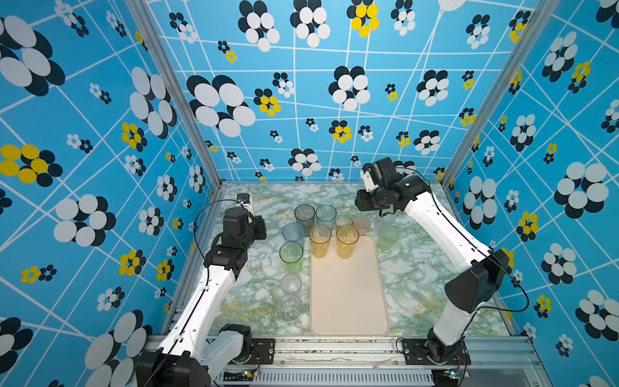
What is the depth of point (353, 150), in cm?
113.4
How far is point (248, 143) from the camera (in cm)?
110.2
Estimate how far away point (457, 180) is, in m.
1.174
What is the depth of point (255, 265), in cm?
94.5
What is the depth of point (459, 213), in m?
1.151
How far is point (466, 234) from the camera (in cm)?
48.8
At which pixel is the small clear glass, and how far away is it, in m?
(291, 283), 0.890 m
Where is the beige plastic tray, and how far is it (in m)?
(346, 296), 0.857 m
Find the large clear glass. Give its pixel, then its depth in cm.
(289, 306), 83.8 cm
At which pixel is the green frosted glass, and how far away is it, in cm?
(385, 243), 97.7 cm
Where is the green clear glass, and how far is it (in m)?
(291, 257), 0.836 m
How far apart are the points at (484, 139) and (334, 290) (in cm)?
86.5
